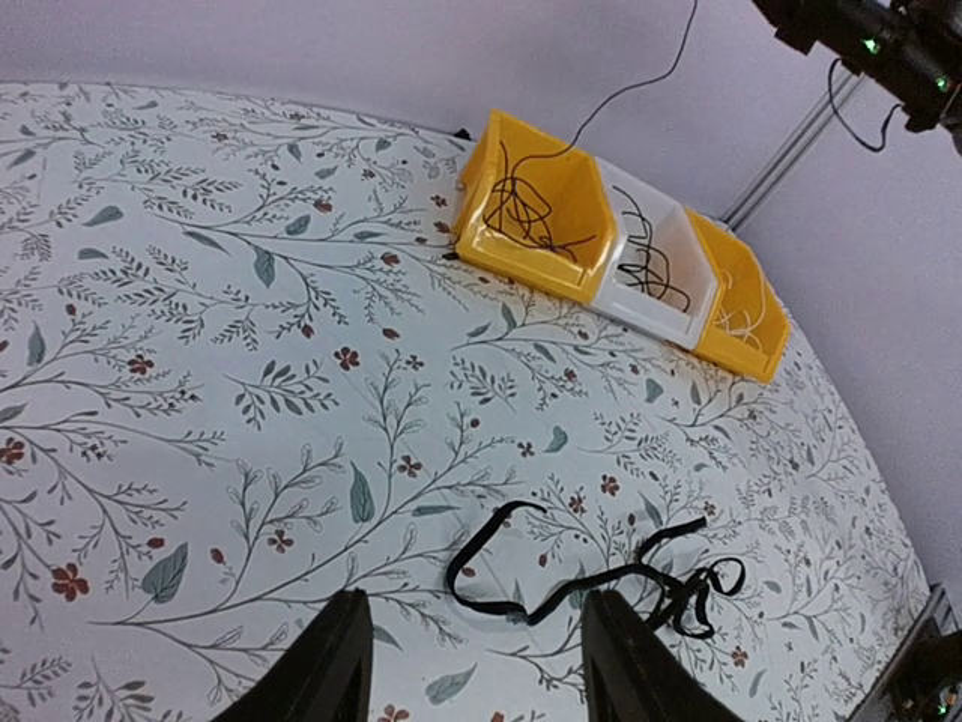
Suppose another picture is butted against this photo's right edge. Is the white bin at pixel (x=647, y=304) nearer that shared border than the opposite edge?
yes

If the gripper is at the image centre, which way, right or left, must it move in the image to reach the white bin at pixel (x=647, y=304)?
right

